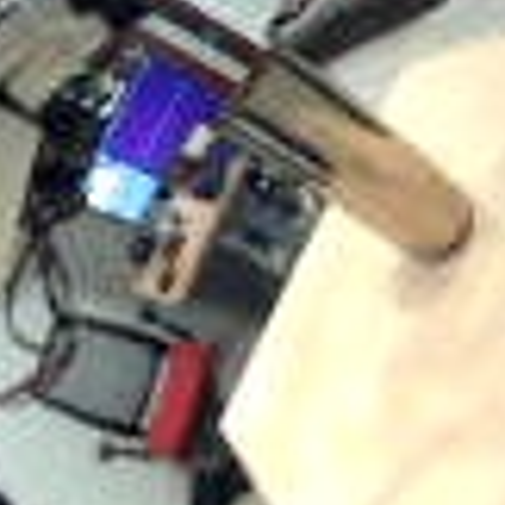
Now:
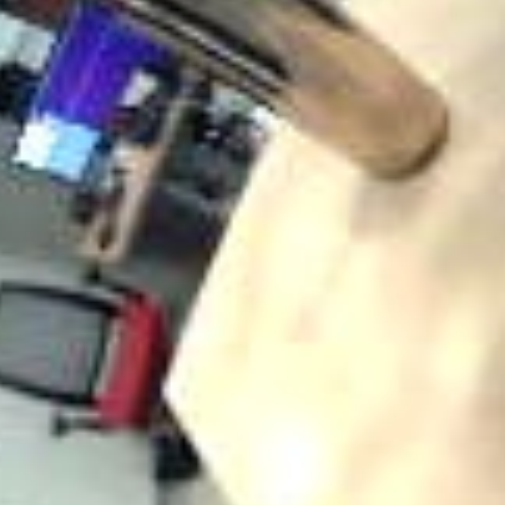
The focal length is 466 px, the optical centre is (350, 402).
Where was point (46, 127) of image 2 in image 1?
[112, 175]
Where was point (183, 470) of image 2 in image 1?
[218, 503]
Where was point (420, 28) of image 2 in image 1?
[453, 128]
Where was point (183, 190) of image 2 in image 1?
[235, 240]
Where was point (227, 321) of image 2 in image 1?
[281, 373]
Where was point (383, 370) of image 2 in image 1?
[417, 419]
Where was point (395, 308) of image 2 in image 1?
[429, 369]
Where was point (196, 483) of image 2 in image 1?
out of view
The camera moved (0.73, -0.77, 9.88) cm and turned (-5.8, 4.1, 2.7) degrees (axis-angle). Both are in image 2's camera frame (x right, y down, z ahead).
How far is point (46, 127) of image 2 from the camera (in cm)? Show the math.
Match in image 1: (112, 175)
Lens distortion: too large to triangulate
Depth: about 150.4 cm
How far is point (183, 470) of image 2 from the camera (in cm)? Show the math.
Match in image 1: (218, 503)
Lens distortion: too large to triangulate
Depth: about 200.2 cm
